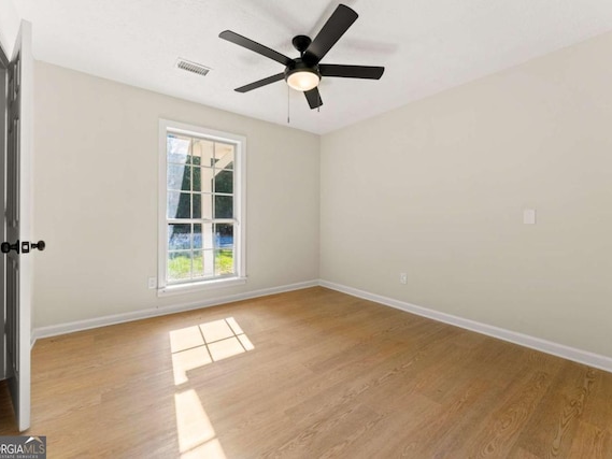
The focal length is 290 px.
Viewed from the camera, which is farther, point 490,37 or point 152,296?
point 152,296

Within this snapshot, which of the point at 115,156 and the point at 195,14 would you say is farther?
the point at 115,156

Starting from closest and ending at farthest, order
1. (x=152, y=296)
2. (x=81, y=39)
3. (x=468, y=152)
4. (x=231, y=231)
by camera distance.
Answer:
(x=81, y=39) → (x=468, y=152) → (x=152, y=296) → (x=231, y=231)

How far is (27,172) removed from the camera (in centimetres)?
162

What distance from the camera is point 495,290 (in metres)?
2.70

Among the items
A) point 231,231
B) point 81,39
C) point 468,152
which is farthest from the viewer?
point 231,231

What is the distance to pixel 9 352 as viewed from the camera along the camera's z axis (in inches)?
79.7

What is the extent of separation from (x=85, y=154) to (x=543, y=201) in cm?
433

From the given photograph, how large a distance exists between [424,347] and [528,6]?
2.69m

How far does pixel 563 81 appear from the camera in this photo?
89.0 inches

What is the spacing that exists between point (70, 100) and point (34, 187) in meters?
0.90

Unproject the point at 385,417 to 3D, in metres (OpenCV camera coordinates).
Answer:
(0.47, 1.10, 1.66)

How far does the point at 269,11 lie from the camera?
205 cm

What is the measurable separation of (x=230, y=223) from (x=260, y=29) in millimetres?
2431

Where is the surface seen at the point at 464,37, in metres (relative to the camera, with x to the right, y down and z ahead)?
(1.26, -1.53, 2.21)

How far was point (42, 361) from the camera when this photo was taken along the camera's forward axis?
2.36 m

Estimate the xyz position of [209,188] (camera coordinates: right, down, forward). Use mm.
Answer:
(-1280, -546, 3915)

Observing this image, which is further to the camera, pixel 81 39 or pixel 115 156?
pixel 115 156

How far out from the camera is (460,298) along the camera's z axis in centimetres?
296

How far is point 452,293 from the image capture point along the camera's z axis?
304 cm

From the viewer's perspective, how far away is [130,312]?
327 centimetres

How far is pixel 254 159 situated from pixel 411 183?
7.12 feet

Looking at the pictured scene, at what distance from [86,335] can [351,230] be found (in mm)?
3272
